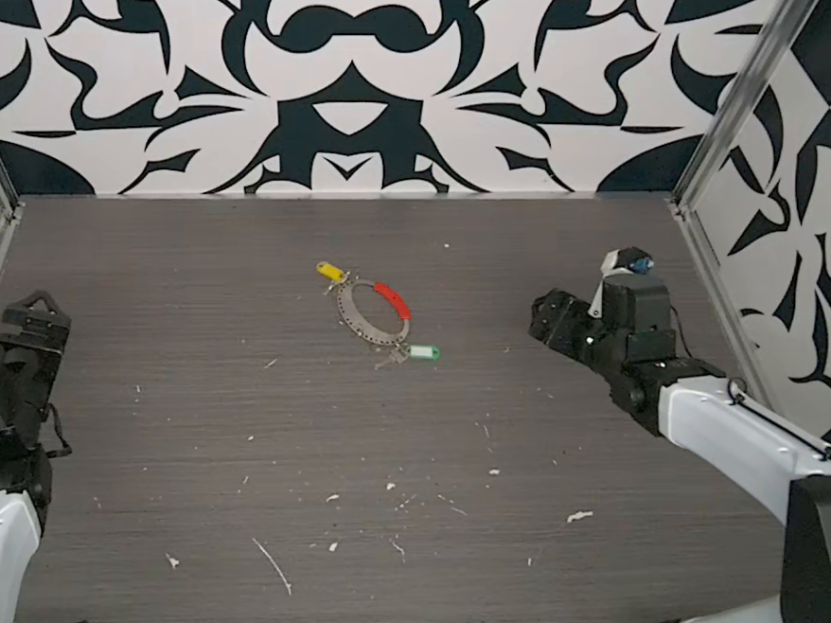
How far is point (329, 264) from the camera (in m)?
1.141
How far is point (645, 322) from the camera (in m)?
0.707
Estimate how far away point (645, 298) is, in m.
0.703
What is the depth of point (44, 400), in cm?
74.1
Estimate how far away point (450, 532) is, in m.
0.873
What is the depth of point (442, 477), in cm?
91.8
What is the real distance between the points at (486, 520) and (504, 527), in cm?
2.3
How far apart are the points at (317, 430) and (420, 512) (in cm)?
16.9
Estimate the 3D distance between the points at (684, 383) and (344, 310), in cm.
52.9
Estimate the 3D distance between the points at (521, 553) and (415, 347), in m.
0.311
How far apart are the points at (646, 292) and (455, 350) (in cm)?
37.2
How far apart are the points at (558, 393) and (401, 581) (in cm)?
34.0
